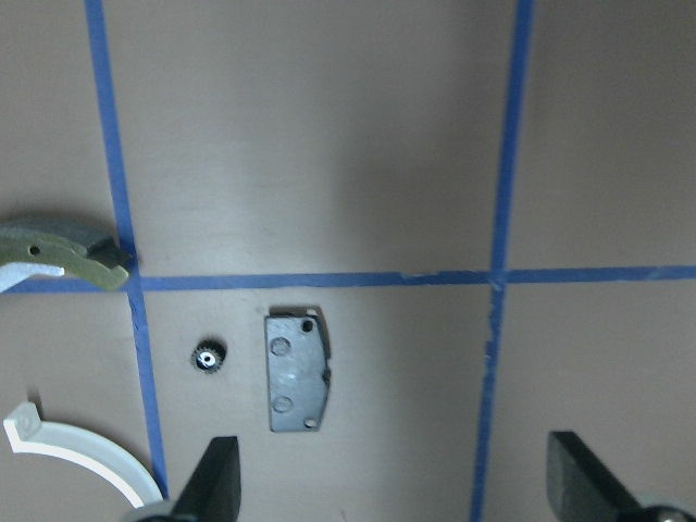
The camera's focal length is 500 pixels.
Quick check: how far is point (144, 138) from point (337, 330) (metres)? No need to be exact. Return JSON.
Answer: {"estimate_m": 0.17}
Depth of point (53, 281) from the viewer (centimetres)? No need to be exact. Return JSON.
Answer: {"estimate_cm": 33}
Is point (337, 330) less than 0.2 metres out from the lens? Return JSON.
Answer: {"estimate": false}
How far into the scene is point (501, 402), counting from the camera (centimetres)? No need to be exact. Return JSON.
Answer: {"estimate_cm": 36}
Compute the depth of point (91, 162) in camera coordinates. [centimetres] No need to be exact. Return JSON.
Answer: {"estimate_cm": 31}
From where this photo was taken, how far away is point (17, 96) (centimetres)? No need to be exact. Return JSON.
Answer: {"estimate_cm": 30}
